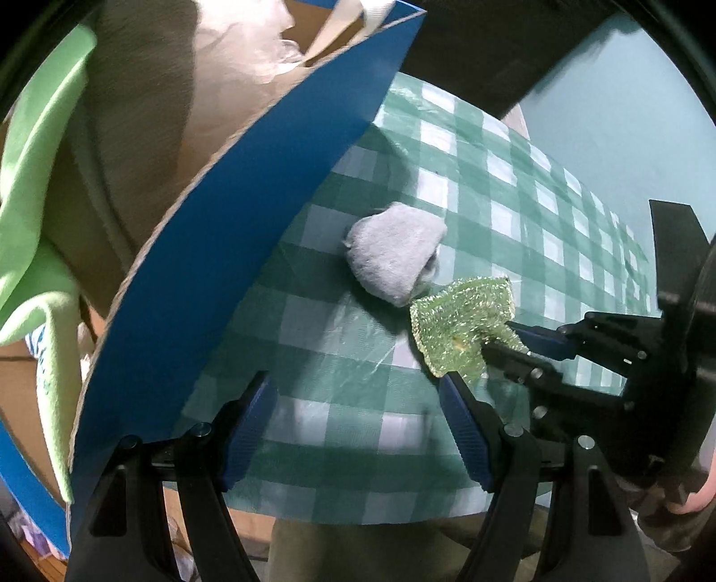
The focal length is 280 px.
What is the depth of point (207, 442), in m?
0.07
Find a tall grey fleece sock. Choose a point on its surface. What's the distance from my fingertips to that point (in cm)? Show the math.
Where the fingertips would meet: pixel (356, 374), depth ≈ 13.1 cm
Tall grey fleece sock: pixel (391, 253), depth ≈ 13.3 cm
Forward = object depth - fingertip depth = 13.3 - 13.1 = 0.2 cm
Right of the fingertips ≈ 1.7 cm
Down from the fingertips ≈ -5.9 cm
Distance = √(forward² + right² + down²) = √(0.2² + 1.7² + (-5.9)²) = 6.1 cm
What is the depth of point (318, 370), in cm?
15.8
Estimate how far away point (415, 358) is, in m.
0.17
